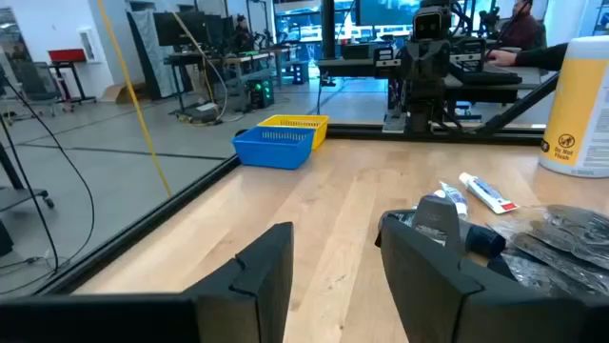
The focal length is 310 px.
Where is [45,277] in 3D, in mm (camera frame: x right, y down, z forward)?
(-1419, 557, 1652)

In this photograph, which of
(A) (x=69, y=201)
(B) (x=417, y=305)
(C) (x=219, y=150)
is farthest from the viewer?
(C) (x=219, y=150)

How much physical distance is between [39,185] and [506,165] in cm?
365.2

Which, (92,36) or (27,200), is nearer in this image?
(27,200)

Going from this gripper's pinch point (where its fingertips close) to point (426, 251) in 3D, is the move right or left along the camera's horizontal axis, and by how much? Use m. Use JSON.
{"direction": "right", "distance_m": 0.020}

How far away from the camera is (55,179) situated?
9.618 feet

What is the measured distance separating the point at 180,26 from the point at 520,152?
486.8 centimetres

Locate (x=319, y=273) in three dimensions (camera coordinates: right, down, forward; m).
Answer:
(0.014, 0.111, 0.344)

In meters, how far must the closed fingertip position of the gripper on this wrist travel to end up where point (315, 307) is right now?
0.223

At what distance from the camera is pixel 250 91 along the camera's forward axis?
5.096 metres

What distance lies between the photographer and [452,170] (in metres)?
0.567

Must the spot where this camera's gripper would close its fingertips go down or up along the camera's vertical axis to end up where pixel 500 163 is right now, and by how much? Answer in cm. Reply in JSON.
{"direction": "up", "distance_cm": 4.1}

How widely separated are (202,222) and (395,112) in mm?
622

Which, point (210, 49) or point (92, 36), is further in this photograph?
point (92, 36)

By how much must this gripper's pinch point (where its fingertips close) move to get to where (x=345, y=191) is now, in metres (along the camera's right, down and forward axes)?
(0.055, 0.008, 0.411)

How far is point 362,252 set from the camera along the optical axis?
0.374m

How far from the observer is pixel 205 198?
1.740ft

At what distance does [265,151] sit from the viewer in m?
0.603

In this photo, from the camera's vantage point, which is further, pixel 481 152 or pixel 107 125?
pixel 107 125

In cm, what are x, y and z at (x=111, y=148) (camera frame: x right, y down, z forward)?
(-238.3, -32.5, 373.4)

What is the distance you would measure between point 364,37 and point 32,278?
6.824 feet

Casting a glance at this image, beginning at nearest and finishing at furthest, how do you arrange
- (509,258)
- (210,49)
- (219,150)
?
(509,258) → (219,150) → (210,49)

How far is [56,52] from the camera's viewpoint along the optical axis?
554.6cm

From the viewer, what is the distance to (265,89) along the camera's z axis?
5.136 metres

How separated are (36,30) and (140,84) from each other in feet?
6.020

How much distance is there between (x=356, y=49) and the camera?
1.208 m

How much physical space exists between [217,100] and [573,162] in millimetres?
5031
